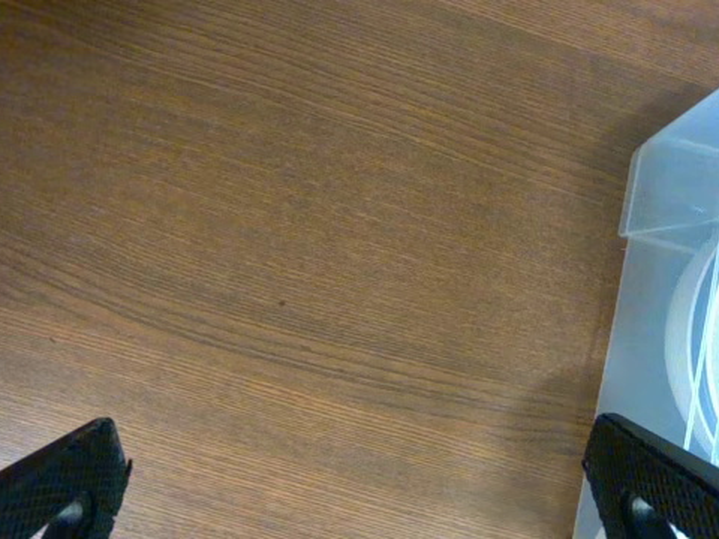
From this vantage point, how far off is the surface at (249,92)? No need to be exact.
Answer: It's 32 centimeters away.
Which is closer to the camera if you compare the surface at (351,29) and the surface at (56,493)?
Answer: The closer one is the surface at (56,493).
How far is the surface at (249,92) to the surface at (495,334)? No need to be exact.
Answer: About 23 centimeters.
